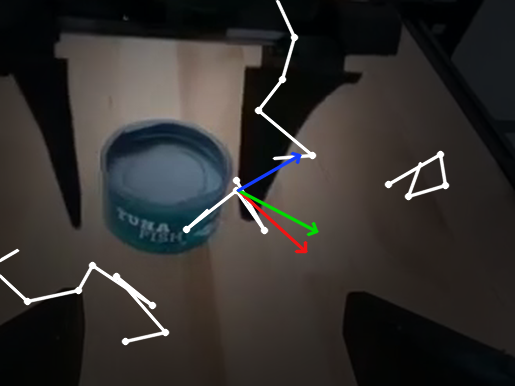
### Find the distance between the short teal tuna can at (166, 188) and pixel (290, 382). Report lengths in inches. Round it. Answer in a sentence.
The straight-line distance between the short teal tuna can at (166, 188) and pixel (290, 382) is 4 inches.

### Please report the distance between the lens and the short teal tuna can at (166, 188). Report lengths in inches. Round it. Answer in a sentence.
The estimated depth of the short teal tuna can at (166, 188) from the camera is 9 inches.

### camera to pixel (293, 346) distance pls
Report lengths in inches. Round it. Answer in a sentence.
Pixel (293, 346) appears at a camera distance of 9 inches.

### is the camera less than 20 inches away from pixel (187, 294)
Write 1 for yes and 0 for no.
1

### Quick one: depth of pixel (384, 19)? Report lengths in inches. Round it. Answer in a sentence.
From the viewpoint of this photo, pixel (384, 19) is 9 inches away.

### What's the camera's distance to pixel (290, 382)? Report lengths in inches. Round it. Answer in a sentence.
Pixel (290, 382) sits 9 inches from the camera.

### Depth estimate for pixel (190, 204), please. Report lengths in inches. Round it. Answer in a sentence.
The distance between the lens and pixel (190, 204) is 9 inches.

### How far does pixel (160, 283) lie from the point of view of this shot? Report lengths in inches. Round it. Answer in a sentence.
From the lens, pixel (160, 283) is about 10 inches away.

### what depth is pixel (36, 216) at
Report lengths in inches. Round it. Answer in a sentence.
Relative to the camera, pixel (36, 216) sits at a depth of 10 inches.

